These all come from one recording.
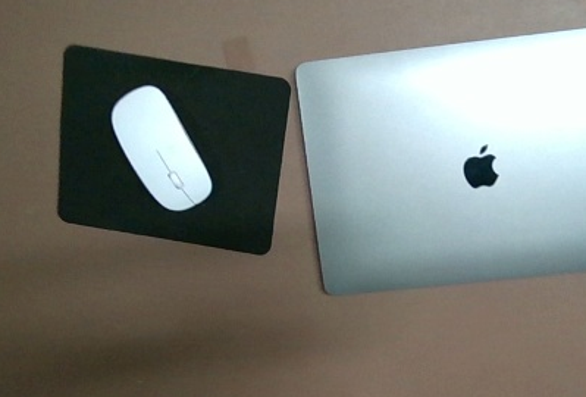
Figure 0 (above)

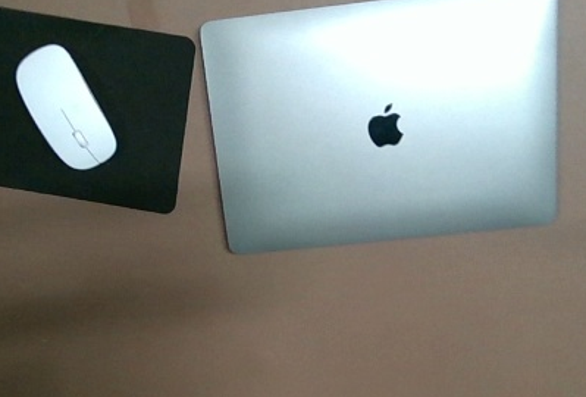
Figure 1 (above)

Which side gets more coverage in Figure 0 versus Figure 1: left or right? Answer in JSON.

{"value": "left"}

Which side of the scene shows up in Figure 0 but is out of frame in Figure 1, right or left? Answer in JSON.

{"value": "left"}

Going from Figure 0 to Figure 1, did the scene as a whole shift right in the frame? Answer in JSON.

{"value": "no"}

